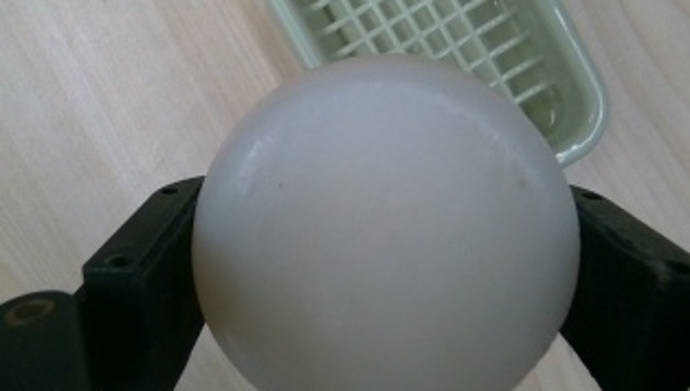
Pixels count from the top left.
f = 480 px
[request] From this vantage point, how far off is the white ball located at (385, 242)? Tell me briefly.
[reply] It's 7.2 cm away.
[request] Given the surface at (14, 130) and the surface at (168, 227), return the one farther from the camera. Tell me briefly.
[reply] The surface at (14, 130) lies farther out.
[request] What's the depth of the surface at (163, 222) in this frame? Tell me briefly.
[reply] Roughly 7.7 cm.
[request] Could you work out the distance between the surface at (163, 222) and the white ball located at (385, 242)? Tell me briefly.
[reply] Close to 3.6 cm.
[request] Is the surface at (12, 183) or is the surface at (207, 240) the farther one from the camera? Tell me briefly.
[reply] The surface at (12, 183), it's more distant.
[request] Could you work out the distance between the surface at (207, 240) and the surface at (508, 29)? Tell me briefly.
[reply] Just about 14.4 cm.
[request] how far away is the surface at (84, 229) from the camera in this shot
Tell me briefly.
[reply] The camera is 19.9 cm from the surface at (84, 229).
